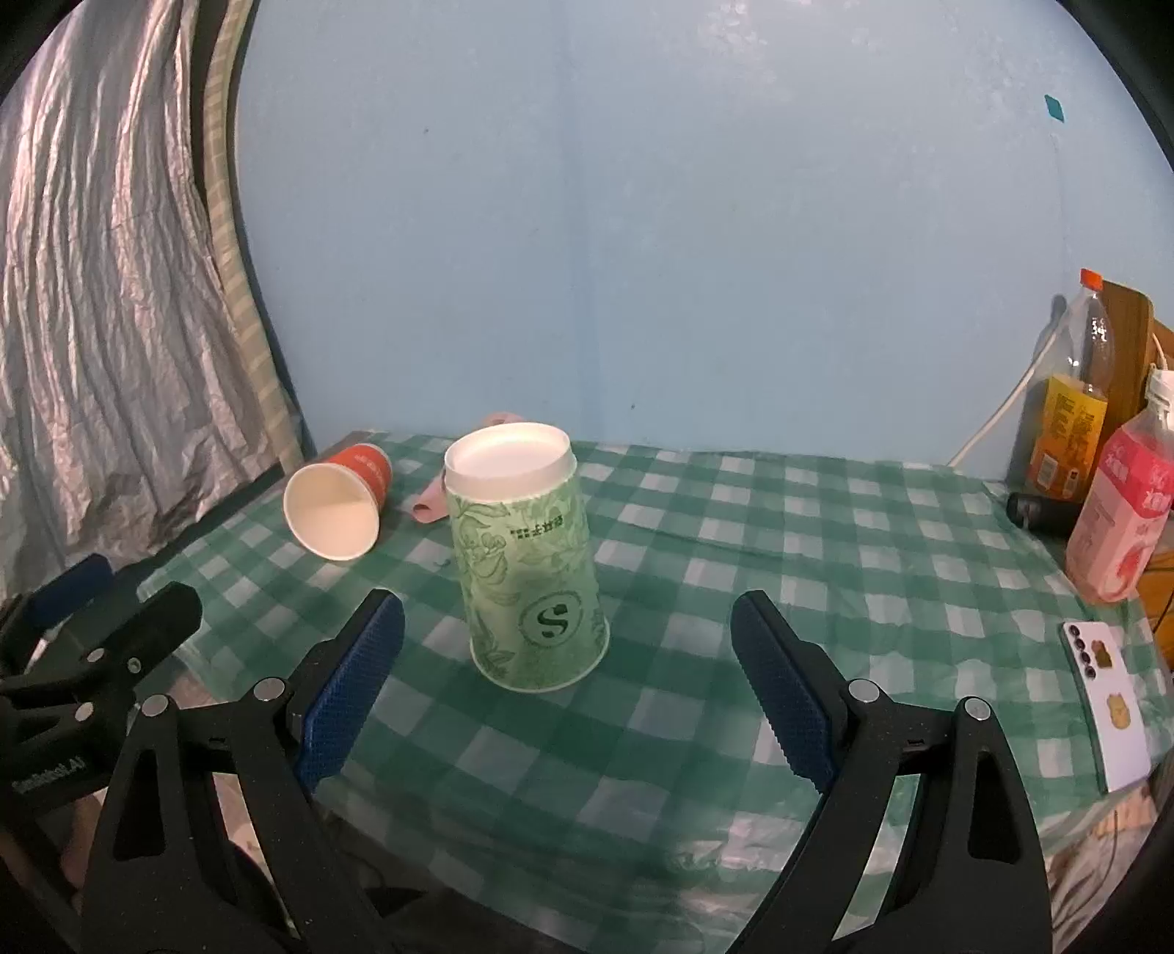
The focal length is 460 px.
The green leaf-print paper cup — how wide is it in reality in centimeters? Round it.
~6 cm.

